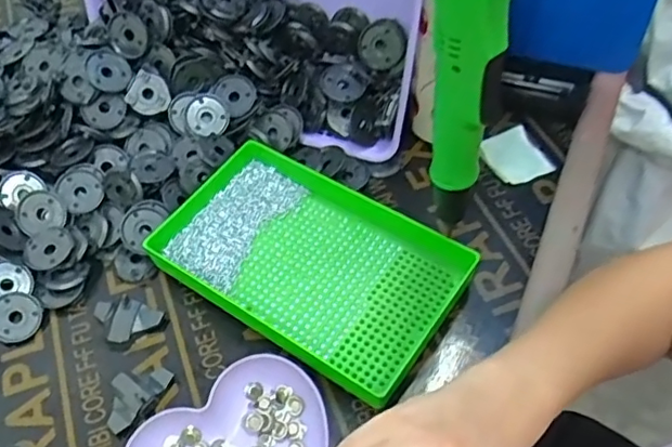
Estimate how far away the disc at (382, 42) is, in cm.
61.3
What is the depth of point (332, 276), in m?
0.524
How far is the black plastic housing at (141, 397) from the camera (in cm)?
49.3
